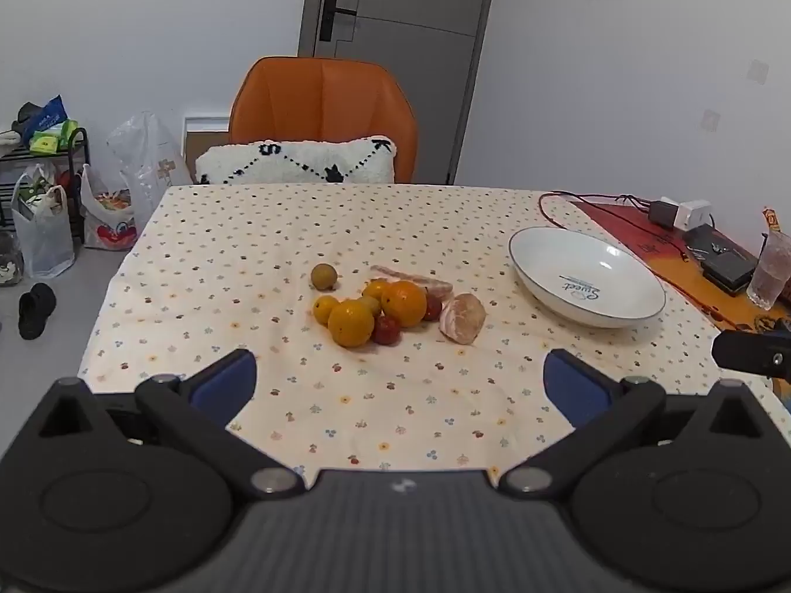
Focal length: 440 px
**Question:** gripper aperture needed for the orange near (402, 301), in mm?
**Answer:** It measures about 42 mm.

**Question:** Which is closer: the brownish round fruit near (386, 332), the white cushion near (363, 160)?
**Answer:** Looks like the brownish round fruit.

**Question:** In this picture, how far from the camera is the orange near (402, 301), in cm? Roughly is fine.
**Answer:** Approximately 39 cm.

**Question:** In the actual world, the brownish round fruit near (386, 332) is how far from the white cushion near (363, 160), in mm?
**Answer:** Best guess: 720 mm.

